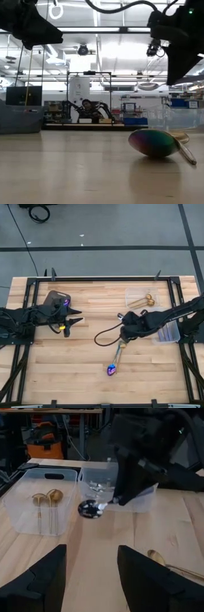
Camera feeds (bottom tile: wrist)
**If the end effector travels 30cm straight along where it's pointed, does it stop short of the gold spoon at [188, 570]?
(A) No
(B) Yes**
(A) No

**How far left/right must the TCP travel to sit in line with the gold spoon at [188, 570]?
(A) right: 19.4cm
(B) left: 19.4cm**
(A) right: 19.4cm

